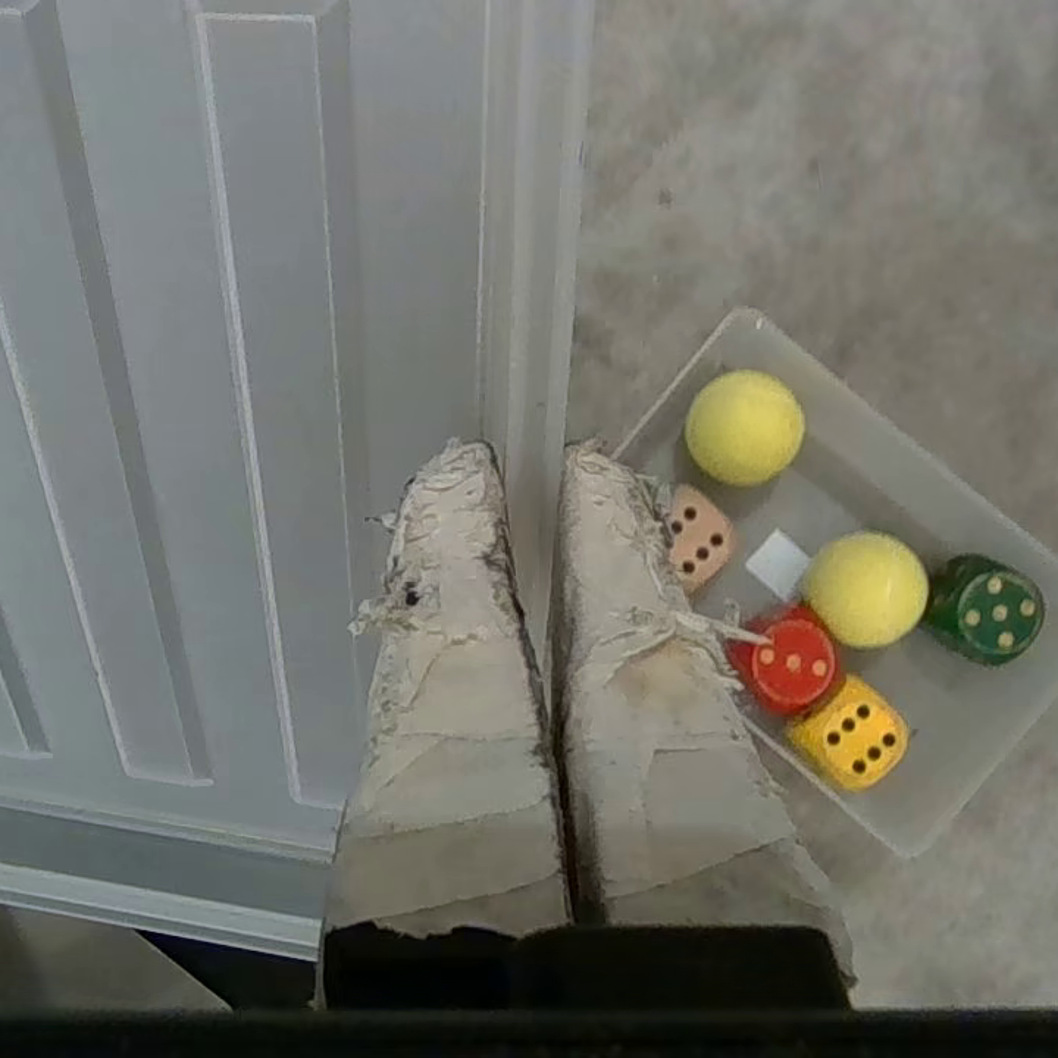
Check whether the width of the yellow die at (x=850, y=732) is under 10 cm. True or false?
True.
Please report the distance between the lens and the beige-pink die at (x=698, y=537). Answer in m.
0.52 m.
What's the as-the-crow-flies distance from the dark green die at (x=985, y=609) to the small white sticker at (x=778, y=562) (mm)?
112 mm.
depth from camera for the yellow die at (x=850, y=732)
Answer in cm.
51 cm.
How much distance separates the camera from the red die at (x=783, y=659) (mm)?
515 mm.
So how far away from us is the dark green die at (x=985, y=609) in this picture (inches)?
20 in.
